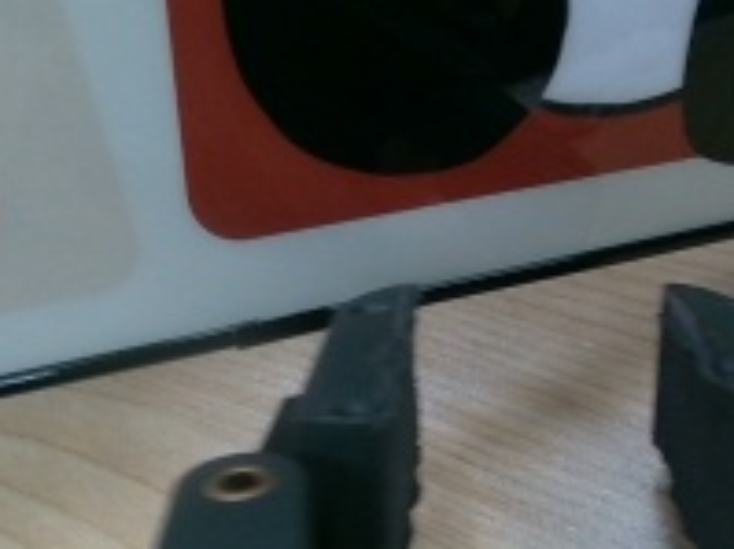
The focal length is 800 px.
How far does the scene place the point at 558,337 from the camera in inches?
5.15

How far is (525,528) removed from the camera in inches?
4.43

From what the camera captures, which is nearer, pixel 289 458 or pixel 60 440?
pixel 289 458

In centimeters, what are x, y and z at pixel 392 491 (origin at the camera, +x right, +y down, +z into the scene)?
(0.3, 2.0, 7.5)

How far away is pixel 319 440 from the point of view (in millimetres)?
71

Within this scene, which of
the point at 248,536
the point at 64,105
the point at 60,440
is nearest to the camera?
the point at 248,536

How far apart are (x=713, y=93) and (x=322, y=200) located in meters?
0.061

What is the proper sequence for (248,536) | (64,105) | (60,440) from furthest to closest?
(60,440) > (64,105) > (248,536)

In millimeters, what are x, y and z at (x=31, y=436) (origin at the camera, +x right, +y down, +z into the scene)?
(-61, 30, 154)

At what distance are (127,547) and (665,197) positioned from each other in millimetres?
100

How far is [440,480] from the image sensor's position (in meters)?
0.122

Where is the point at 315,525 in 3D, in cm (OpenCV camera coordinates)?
(-0.4, 2.3, 7.3)

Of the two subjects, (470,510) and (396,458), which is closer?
(396,458)

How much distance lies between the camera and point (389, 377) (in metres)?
0.077

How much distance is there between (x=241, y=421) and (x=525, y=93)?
0.072 metres

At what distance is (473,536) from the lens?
0.375 feet

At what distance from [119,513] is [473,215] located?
77 millimetres

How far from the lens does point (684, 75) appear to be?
4.52 inches

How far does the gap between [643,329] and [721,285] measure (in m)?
0.014

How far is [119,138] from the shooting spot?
0.368ft

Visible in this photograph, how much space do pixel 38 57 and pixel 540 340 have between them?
0.083 metres

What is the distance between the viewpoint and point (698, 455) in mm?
80

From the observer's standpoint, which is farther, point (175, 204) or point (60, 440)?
point (60, 440)
